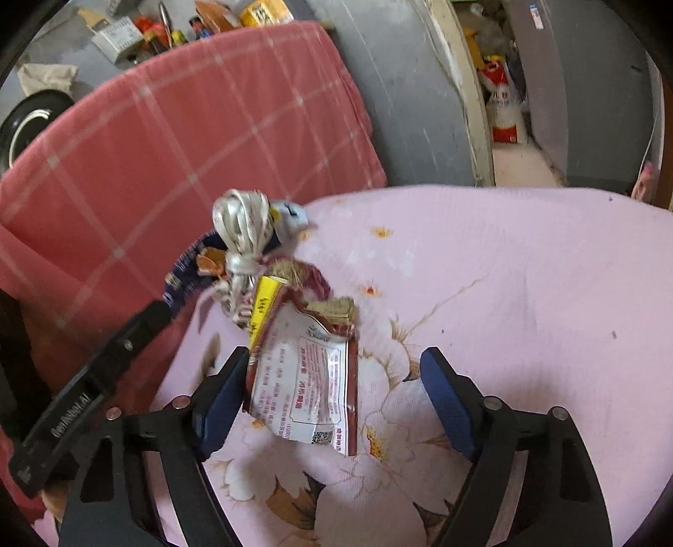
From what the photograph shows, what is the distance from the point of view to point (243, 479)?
101mm

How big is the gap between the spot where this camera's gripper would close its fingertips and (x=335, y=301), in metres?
0.03

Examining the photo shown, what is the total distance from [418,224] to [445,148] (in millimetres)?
469

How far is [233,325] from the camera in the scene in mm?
176

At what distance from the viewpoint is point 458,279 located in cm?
13.5

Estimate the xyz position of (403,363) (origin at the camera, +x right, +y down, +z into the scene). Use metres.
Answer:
(0.033, 0.039, 0.116)

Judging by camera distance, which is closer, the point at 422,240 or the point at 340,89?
the point at 422,240

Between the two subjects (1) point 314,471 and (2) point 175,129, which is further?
(2) point 175,129

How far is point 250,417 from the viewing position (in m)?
0.13

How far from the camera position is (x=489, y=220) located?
151 millimetres

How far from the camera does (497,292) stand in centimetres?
11.7

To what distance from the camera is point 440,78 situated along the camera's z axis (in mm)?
377

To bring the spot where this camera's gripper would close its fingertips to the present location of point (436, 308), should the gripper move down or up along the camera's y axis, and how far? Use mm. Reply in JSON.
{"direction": "up", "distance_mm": 22}

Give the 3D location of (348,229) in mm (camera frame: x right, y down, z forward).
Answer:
(11, -40, 202)

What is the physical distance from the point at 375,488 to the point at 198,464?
68 mm

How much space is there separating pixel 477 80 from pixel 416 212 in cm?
48.8

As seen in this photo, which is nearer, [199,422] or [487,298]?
[199,422]

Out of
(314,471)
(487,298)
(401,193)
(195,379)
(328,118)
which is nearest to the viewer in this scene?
(314,471)

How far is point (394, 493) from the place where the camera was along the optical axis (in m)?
0.07

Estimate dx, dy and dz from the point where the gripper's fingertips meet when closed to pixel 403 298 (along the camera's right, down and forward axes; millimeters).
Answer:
(38, -26, 16)

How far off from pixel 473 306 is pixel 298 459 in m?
0.12

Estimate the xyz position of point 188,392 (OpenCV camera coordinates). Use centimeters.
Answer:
(-10.8, 8.3, 15.7)

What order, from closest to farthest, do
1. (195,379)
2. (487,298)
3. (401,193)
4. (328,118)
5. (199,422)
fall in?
(199,422), (487,298), (195,379), (401,193), (328,118)

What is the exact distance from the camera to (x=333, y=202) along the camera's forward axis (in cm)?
24.7

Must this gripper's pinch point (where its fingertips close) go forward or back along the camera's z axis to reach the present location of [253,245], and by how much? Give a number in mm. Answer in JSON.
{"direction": "forward", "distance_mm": 35}

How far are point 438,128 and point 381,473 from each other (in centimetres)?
61.6

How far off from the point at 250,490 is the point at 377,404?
8.3 centimetres
